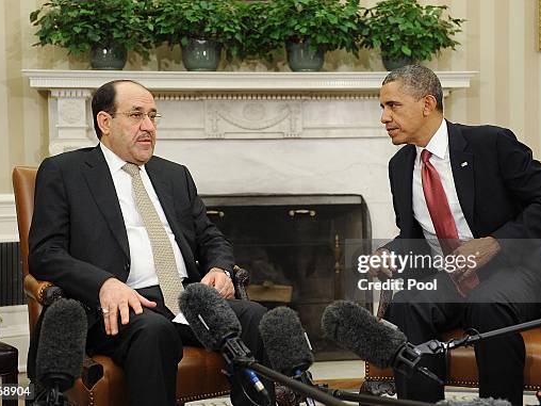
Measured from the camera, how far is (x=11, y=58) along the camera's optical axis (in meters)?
4.87

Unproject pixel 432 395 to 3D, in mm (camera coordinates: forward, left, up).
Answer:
(1868, -350, -415)

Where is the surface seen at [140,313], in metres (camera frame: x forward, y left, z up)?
(2.71, 0.41, -0.34)

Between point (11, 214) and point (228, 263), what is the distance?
2.16 metres

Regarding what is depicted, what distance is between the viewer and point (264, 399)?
1341 mm

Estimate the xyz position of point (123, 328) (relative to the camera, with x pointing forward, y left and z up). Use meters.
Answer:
(2.71, 0.46, -0.39)

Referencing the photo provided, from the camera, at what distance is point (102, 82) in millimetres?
4677

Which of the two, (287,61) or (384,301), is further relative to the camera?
(287,61)

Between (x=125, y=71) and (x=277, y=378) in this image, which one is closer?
(x=277, y=378)

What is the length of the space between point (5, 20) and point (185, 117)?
1.13m

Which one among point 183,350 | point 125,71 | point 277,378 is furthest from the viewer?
point 125,71

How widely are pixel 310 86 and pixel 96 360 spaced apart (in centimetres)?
253

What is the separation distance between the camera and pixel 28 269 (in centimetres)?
312

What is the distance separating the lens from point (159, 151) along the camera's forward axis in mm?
4907

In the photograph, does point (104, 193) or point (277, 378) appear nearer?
point (277, 378)

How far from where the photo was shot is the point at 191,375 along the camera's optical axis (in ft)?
9.19

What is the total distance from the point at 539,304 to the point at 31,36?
3.21 meters

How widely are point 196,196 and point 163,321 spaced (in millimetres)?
775

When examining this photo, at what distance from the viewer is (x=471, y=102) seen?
5.27 meters

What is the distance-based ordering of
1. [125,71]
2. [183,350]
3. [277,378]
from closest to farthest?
1. [277,378]
2. [183,350]
3. [125,71]

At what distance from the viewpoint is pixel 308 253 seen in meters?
4.99

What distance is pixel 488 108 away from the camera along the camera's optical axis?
527cm

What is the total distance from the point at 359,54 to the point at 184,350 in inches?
110
